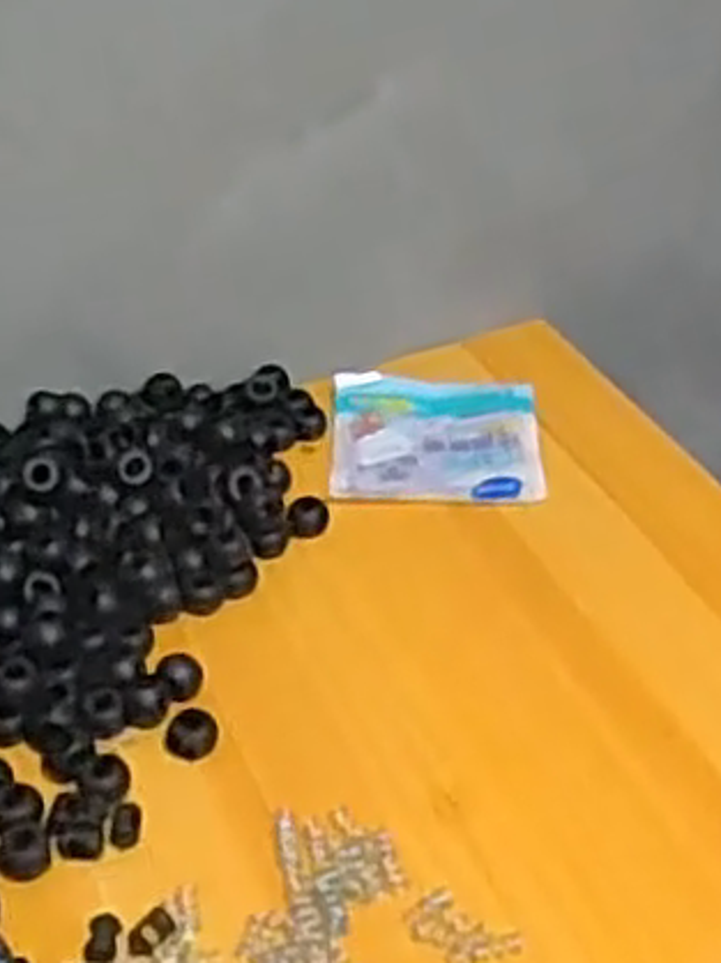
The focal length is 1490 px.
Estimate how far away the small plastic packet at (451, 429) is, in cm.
68.5
